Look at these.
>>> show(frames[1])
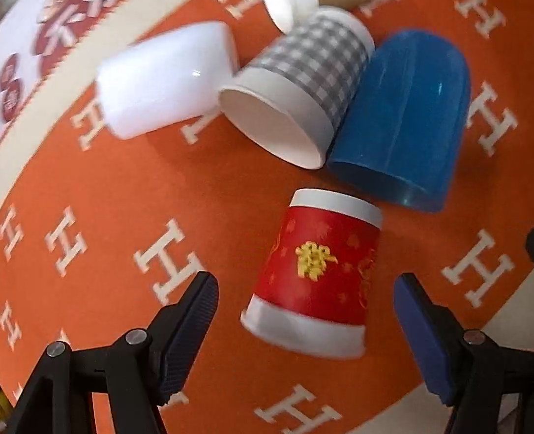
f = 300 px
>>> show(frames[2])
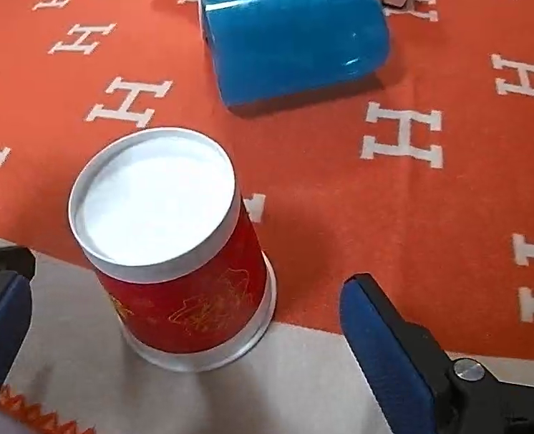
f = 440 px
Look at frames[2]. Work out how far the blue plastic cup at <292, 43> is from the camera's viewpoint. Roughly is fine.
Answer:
Around 233 mm.
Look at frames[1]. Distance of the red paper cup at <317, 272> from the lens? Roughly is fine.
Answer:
Around 146 mm.
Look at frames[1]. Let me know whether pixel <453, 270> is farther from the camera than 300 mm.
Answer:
No.
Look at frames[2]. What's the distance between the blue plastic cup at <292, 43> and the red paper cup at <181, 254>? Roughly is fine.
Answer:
Around 159 mm.
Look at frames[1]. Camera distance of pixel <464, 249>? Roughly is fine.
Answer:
Around 193 mm.
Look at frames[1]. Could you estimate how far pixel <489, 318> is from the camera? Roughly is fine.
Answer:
Around 187 mm.
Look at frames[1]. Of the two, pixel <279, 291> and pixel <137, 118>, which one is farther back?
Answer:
Pixel <137, 118>.
